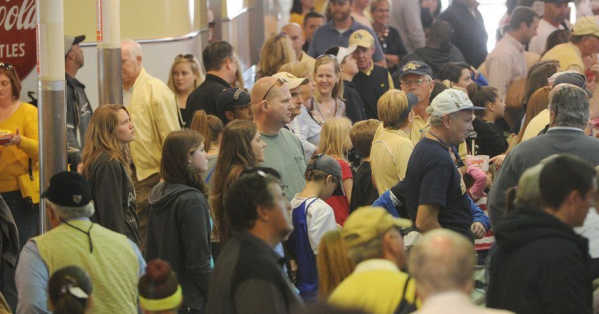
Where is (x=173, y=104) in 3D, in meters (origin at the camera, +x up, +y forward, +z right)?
(0.43, 17.80, -1.03)

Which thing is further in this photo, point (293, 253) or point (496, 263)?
point (293, 253)

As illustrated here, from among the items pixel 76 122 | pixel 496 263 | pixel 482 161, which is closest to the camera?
pixel 496 263

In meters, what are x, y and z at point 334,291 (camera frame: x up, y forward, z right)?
(-0.49, 7.88, 0.12)

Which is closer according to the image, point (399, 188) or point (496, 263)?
point (496, 263)

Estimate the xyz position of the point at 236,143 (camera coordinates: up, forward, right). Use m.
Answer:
(0.07, 11.96, -0.35)

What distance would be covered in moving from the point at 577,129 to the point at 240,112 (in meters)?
3.84

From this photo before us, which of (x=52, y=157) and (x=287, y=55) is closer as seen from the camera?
(x=52, y=157)

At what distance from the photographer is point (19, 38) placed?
18.1 meters

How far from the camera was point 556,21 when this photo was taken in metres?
25.3

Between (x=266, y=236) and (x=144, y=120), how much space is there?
931cm

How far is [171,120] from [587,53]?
5.48 metres

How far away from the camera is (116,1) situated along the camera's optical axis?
16.3 metres

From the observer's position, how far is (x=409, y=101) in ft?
49.3

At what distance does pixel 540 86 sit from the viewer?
1684cm

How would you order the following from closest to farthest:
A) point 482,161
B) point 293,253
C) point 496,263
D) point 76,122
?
point 496,263, point 293,253, point 482,161, point 76,122

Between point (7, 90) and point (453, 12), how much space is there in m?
11.6

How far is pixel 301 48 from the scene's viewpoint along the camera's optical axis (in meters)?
26.1

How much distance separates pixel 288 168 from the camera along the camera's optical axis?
1355 cm

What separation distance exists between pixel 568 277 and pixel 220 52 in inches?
394

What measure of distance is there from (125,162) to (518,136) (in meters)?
3.57

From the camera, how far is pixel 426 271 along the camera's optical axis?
6859 millimetres

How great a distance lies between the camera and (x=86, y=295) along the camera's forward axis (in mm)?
8727
